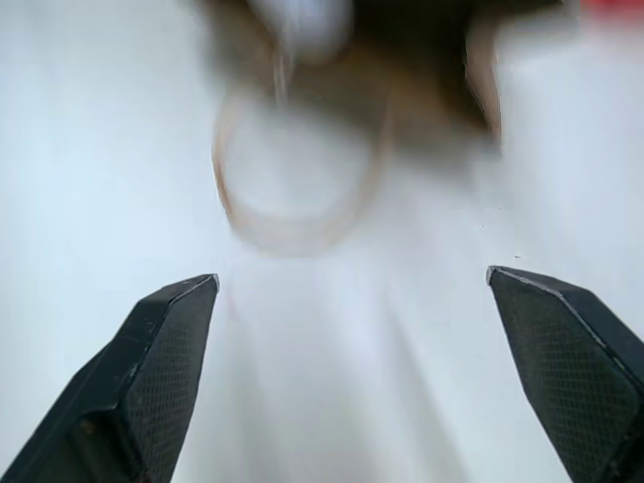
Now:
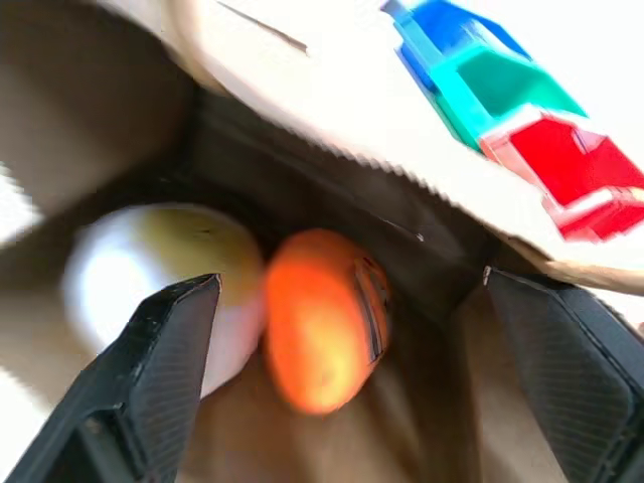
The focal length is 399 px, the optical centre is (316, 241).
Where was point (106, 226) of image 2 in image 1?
out of view
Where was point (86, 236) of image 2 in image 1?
out of view
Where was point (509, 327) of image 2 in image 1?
on the gripper
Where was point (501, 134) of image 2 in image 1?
out of view
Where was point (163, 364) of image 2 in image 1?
on the gripper
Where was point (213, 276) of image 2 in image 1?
on the gripper
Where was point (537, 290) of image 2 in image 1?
on the gripper
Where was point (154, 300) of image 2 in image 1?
on the gripper
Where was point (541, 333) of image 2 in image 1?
on the gripper
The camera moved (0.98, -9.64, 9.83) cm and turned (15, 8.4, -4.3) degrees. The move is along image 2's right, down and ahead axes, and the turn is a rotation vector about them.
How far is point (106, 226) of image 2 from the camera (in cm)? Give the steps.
Same point in image 1: out of view, so can't triangulate
Estimated depth: about 13.9 cm
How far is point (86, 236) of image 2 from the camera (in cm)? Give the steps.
Same point in image 1: out of view, so can't triangulate
Estimated depth: about 13.7 cm
